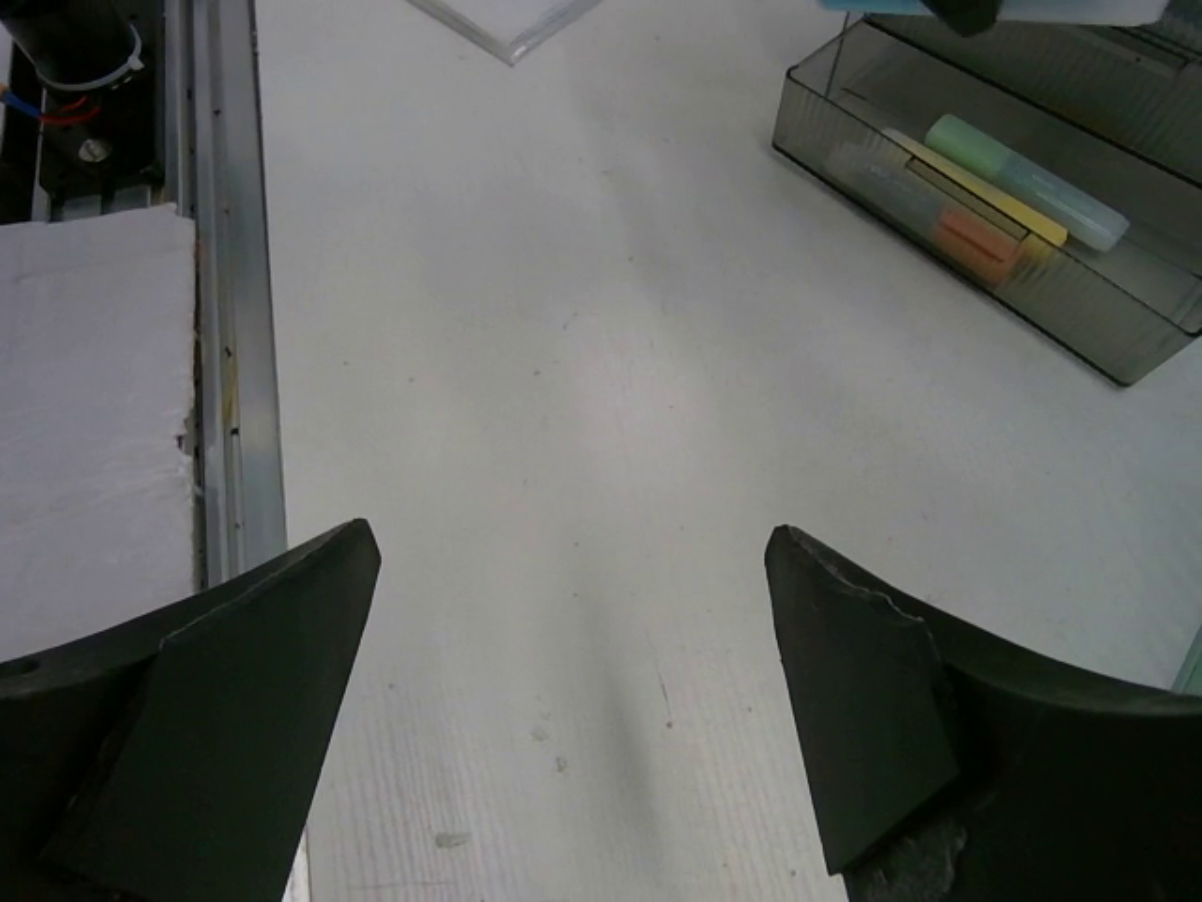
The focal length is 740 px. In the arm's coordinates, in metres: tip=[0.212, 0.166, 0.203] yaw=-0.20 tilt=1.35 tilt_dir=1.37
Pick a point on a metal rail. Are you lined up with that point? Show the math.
Metal rail: at (226, 284)
Going straight down, the gripper lands at: (581, 695)
Offset right in the picture ≈ -0.212 m
Offset up in the picture ≈ 0.230 m
Picture right, in the arm's axes = (cos(yaw), sin(yaw)) = (cos(-0.20), sin(-0.20)) = (0.980, -0.199)
Picture up, in the arm's axes = (-sin(yaw), cos(yaw)) = (0.199, 0.980)
Move = offset right × picture right + offset up × picture up = -0.212 × (0.980, -0.199) + 0.230 × (0.199, 0.980) = (-0.162, 0.268) m
Goal = tip + move = (0.212, 0.166) + (-0.162, 0.268) = (0.050, 0.434) m
Length of the move = √((-0.162)² + 0.268²) = 0.313 m
Lined up (within 0.02 m)? 0.313 ≥ 0.02, so no
